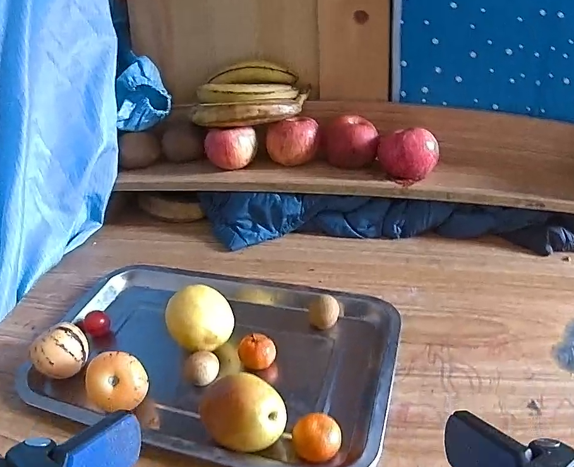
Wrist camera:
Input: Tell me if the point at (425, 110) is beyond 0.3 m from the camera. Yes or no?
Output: yes
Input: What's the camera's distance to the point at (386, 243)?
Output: approx. 54.3 cm
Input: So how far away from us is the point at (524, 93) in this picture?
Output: approx. 54.4 cm
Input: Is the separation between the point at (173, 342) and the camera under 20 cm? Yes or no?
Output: no
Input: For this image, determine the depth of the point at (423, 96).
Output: approx. 57.8 cm
